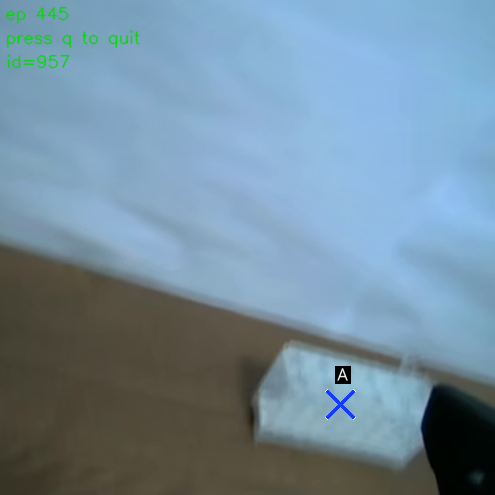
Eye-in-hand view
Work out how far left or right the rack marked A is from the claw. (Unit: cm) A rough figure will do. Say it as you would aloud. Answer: Twelve centimetres right.
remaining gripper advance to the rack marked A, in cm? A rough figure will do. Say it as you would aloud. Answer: Twenty-seven centimetres.
